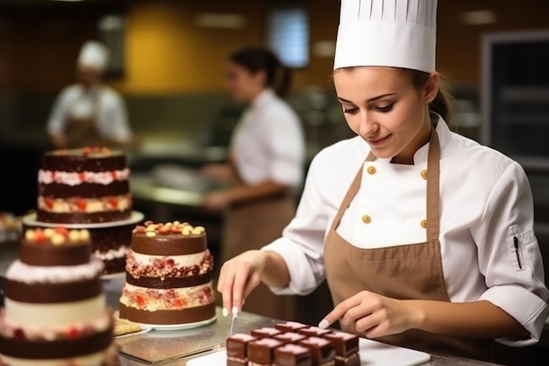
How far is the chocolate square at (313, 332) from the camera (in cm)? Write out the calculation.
Edges: (297, 331), (333, 331)
Actual span ≈ 6.5 cm
Span in pixels = 333 - 297 = 36 px
Focal length ≈ 840 px
Depth = focal length × actual span / span in pixels = 840 × 6.5 / 36 = 151.7 cm
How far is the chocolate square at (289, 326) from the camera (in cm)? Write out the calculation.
Edges: (274, 326), (308, 326)
Actual span ≈ 6.4 cm
Span in pixels = 308 - 274 = 34 px
Depth = focal length × actual span / span in pixels = 840 × 6.4 / 34 = 158.1 cm
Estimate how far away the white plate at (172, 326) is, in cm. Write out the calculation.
Edges: (140, 326), (216, 319)
Actual span ≈ 17.0 cm
Span in pixels = √((216 - 140)² + (326 - 319)²) = 76 px
Depth = focal length × actual span / span in pixels = 840 × 17.0 / 76 = 187.9 cm
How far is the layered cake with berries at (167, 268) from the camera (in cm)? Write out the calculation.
Edges: (167, 222), (167, 329)
Actual span ≈ 23.8 cm
Span in pixels = 329 - 222 = 107 px
Depth = focal length × actual span / span in pixels = 840 × 23.8 / 107 = 186.8 cm
